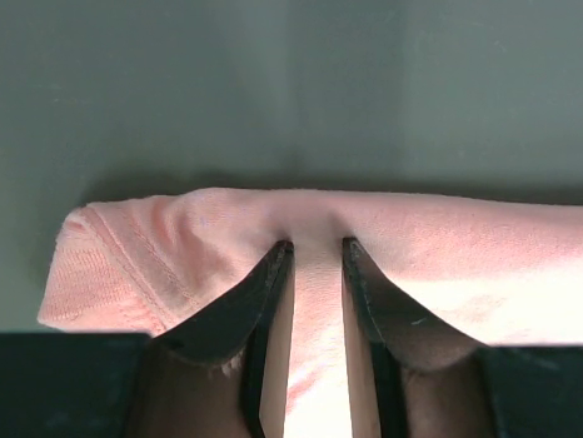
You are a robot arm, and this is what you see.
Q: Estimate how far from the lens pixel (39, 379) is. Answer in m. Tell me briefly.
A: Pixel (39, 379) appears at a camera distance of 0.03 meters.
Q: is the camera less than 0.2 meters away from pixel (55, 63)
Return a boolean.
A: true
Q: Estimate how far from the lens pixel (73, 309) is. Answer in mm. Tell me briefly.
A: The camera is separated from pixel (73, 309) by 145 millimeters.
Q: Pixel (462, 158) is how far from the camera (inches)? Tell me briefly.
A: From the viewpoint of this photo, pixel (462, 158) is 5 inches away.
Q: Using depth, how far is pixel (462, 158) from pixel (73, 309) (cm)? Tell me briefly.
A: The distance from pixel (462, 158) to pixel (73, 309) is 12 centimeters.
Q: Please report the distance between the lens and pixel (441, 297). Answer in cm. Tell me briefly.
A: The camera is separated from pixel (441, 297) by 15 centimeters.
